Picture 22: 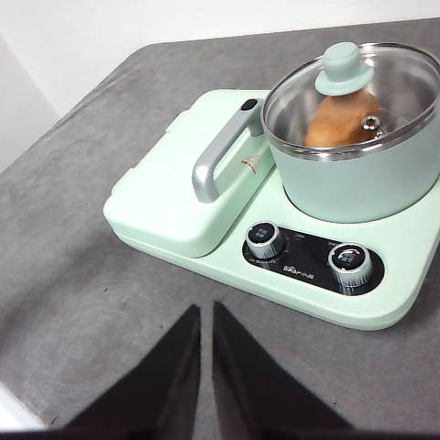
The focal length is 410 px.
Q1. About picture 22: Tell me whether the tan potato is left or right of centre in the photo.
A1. right

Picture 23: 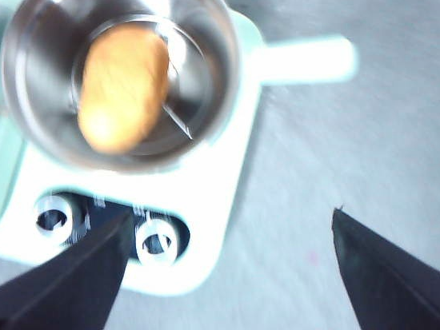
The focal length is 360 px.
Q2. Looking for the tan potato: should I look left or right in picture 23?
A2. left

